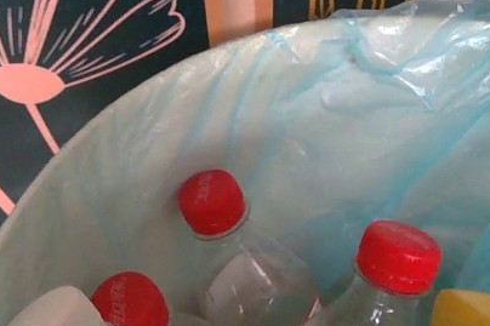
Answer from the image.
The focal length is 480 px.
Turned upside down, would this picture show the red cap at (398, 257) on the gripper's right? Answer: no
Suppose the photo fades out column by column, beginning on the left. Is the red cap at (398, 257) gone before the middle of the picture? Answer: no
